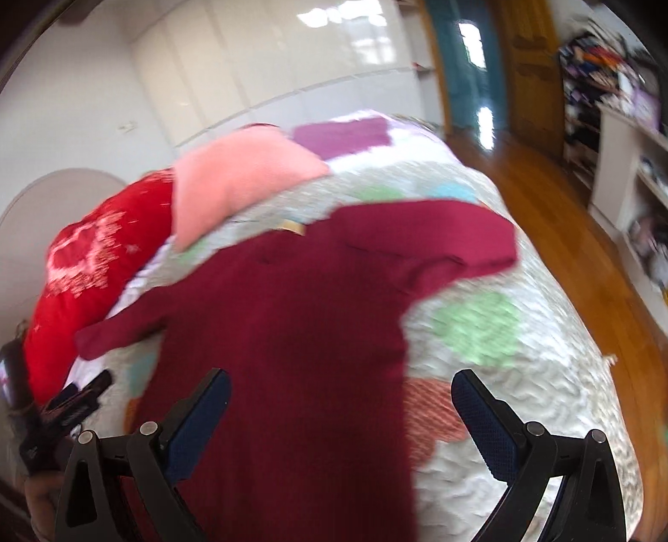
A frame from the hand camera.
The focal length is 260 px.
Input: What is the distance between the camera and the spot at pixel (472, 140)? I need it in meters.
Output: I'd say 2.13m.
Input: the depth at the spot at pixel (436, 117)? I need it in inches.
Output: About 85in from the camera.
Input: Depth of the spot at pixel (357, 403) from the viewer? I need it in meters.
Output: I'd estimate 0.21m.
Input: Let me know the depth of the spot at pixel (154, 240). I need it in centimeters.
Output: Roughly 65cm.
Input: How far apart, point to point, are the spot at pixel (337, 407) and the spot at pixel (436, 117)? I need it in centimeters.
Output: ~274cm
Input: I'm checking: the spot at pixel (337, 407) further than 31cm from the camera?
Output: no
